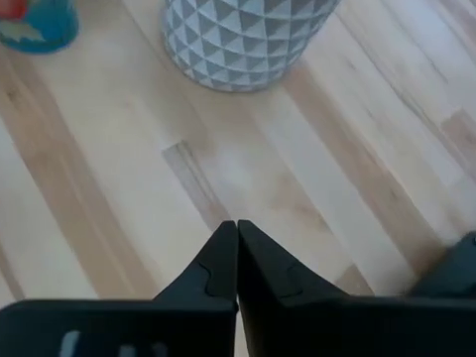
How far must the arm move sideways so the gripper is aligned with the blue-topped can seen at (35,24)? Left: 13.2 cm
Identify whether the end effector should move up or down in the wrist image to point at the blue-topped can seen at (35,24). Up
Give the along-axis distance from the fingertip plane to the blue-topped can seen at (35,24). 16.1 cm
